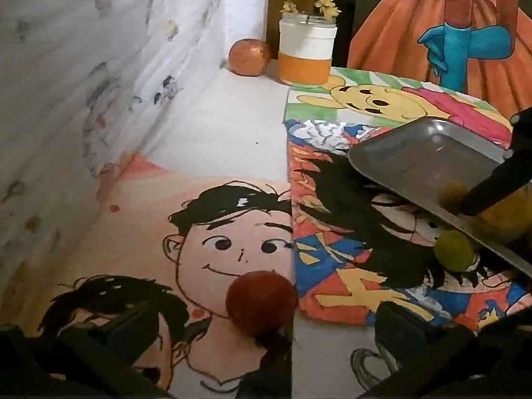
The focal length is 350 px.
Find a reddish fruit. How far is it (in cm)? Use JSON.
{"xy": [261, 300], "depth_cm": 15.1}
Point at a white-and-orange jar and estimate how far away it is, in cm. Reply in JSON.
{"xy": [306, 42], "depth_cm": 44.3}
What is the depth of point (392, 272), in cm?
20.3
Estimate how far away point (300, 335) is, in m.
0.156
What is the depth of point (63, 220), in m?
0.150
